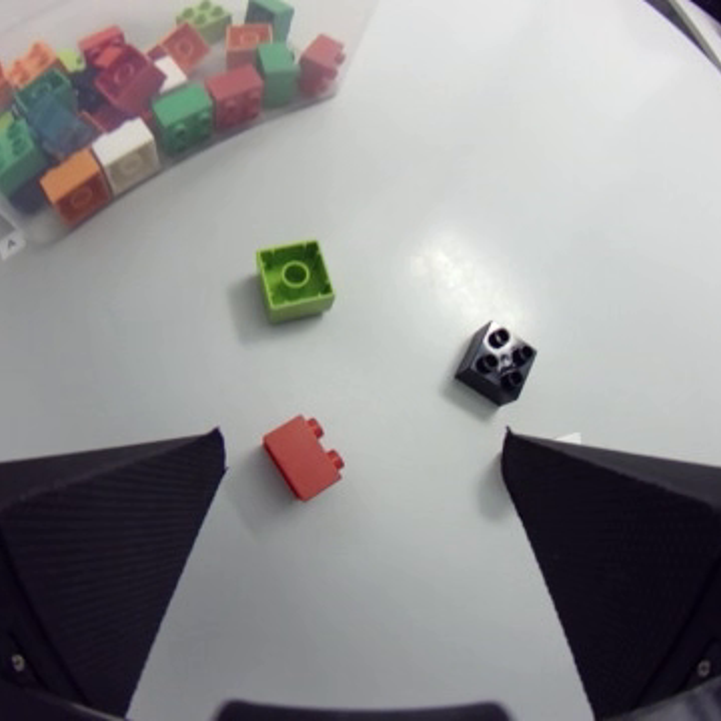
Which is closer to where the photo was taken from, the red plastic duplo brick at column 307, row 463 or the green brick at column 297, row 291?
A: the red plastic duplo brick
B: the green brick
A
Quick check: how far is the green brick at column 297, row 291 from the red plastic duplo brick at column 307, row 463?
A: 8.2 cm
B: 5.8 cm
A
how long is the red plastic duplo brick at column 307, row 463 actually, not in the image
3.1 cm
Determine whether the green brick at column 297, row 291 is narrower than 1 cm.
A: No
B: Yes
A
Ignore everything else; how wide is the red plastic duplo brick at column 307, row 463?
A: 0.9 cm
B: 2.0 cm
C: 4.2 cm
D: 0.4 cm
B
